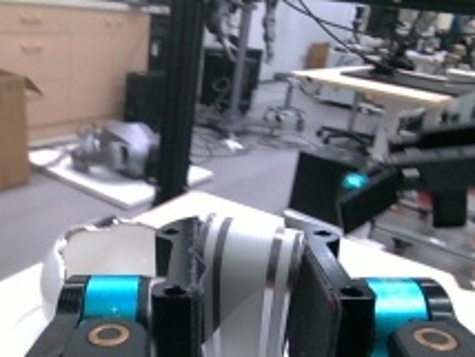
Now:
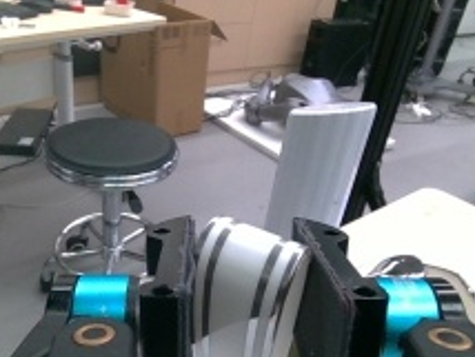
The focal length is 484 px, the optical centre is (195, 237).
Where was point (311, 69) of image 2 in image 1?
[134, 117]
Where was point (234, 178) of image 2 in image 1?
[65, 221]
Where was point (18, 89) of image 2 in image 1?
out of view
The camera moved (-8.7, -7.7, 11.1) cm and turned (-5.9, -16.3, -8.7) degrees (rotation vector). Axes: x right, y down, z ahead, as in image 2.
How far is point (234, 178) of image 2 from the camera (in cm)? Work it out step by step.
Match in image 1: (65, 221)
Lens distortion: small
Without the rotation = (65, 221) rotated by (5.9, 16.3, 8.7) degrees = (212, 163)
Disparity in x = 212 - 234 = -22 px
Pixels from centre = 212 - 195 = 17 px
Depth = (focal length * move right - pixels from centre * move ahead) / disparity = (484 * (-8.7) - 17 * 11.1) / (-22) = (-4210.8 - 188.7) / (-22) = -4399.5 / (-22) = 200.0 cm
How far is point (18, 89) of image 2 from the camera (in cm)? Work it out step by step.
Match in image 1: out of view, so can't triangulate
Depth: about 177.4 cm
